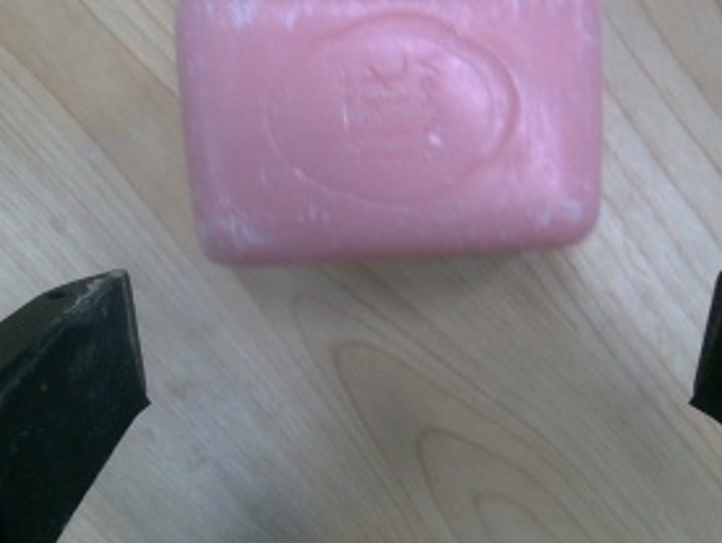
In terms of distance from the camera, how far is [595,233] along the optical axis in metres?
0.12

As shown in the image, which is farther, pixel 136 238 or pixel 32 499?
pixel 136 238

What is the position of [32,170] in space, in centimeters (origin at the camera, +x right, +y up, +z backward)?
(-7.7, 2.4, -13.6)

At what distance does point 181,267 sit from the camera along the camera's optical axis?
0.14 meters

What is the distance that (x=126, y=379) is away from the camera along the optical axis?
8.7cm

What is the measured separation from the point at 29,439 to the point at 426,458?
3.58 inches

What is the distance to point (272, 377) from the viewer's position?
5.35 inches

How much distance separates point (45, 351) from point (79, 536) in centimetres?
10.3

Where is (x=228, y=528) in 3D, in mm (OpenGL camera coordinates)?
(-33, -64, -141)

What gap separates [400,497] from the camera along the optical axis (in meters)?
0.14

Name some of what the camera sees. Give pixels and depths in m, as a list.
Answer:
- soap (389,108): 0.089 m

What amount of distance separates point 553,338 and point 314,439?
6.2 centimetres

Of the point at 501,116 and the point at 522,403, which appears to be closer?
the point at 501,116

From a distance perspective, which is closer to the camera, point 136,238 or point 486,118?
point 486,118

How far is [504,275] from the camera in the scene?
0.419 ft

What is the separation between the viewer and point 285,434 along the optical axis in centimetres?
13.7

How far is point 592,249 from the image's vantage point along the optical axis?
0.12m

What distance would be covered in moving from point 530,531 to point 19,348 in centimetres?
11.8
